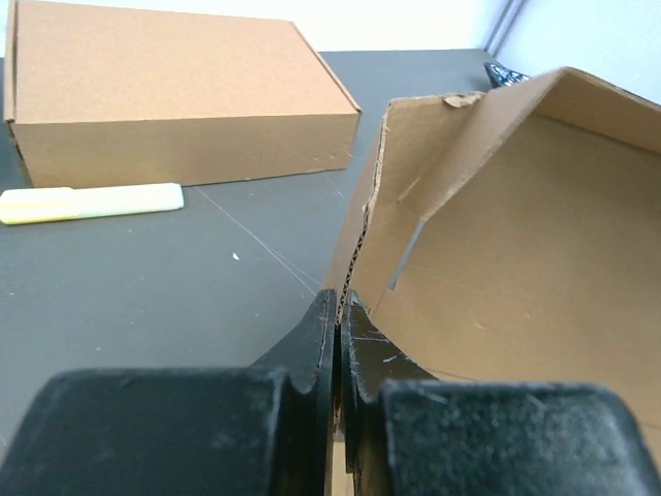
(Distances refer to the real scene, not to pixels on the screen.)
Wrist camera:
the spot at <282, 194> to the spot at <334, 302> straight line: 24.2 cm
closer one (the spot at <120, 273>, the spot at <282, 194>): The spot at <120, 273>
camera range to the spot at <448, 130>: 17.6 cm
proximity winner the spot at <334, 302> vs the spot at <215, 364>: The spot at <334, 302>
